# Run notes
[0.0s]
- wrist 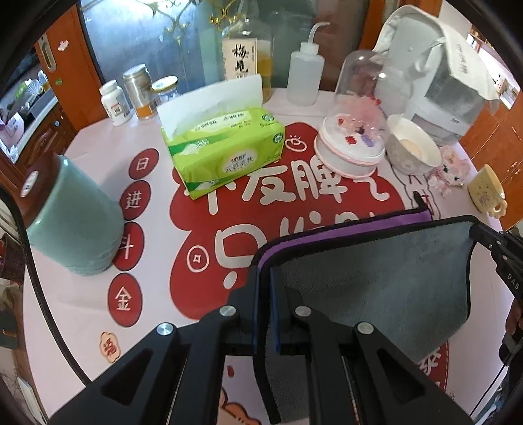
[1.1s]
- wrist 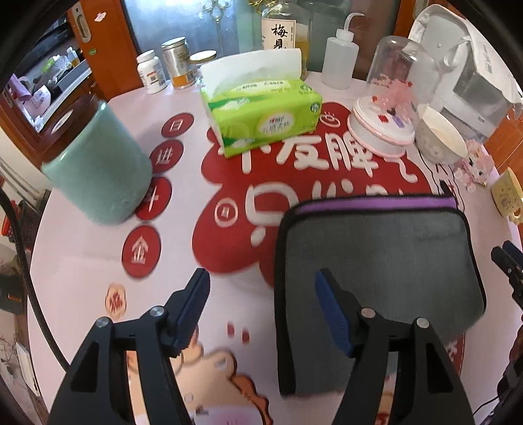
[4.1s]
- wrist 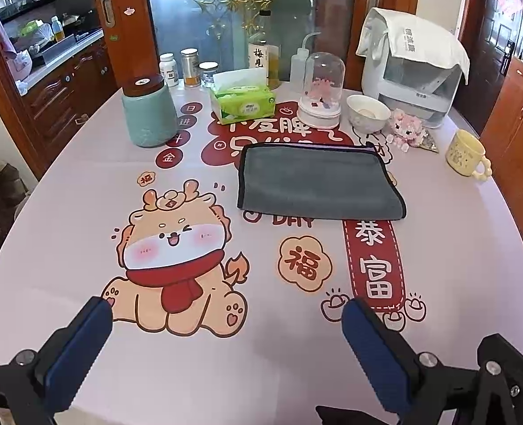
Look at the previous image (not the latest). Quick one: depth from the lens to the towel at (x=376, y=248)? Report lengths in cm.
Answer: 18.0 cm
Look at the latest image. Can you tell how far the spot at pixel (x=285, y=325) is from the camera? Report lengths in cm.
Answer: 33.3 cm
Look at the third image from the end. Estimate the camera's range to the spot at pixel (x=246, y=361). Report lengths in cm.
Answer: 16.4 cm
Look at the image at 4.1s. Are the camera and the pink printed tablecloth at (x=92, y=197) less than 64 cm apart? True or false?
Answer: true
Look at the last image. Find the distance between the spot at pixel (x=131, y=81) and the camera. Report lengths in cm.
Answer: 47.7 cm
